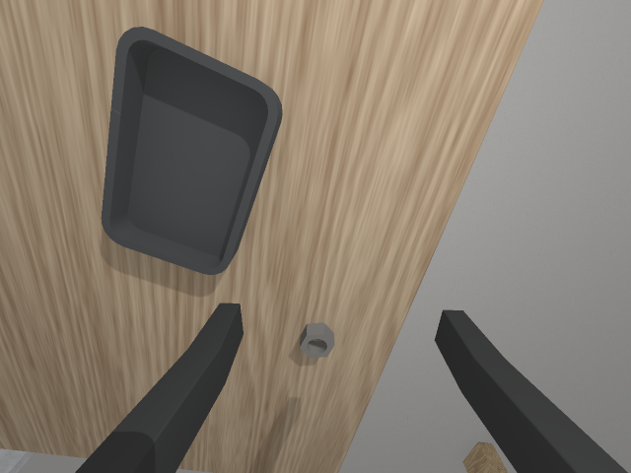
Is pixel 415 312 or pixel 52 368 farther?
pixel 415 312

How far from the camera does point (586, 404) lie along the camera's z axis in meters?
1.566

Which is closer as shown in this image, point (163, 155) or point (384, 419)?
point (163, 155)

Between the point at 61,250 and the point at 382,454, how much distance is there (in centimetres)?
228.8

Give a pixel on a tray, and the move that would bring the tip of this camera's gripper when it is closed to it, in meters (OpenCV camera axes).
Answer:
(183, 152), offset (-0.093, -0.089, 0.055)

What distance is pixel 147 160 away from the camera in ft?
0.546

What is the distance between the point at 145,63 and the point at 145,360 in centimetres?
24.3

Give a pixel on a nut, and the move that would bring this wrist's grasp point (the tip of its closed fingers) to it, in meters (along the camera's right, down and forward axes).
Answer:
(316, 345), offset (-0.009, 0.059, 0.120)

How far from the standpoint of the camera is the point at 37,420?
0.932 ft

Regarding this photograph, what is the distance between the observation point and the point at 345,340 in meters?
0.232

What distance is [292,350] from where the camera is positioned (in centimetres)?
23.8

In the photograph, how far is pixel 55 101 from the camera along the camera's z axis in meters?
0.156

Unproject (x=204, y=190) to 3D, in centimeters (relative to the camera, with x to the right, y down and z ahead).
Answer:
(-7.4, -3.1, 17.4)

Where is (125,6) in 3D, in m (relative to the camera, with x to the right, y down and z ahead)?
(-0.099, -0.121, 0.137)

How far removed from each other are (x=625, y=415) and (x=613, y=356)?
23.05 inches

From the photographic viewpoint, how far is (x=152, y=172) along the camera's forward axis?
0.557 ft

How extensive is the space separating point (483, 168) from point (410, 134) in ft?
3.416

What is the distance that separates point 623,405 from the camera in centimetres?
156.7

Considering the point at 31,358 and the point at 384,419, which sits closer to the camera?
the point at 31,358
